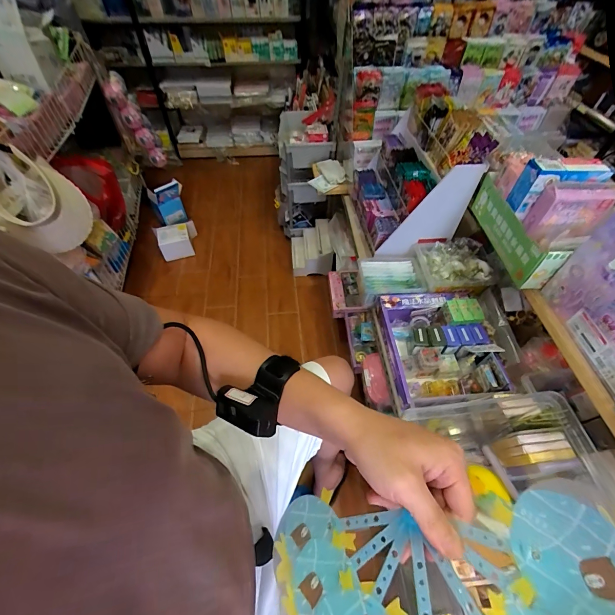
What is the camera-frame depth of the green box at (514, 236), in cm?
71.8
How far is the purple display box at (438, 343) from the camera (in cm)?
79.4
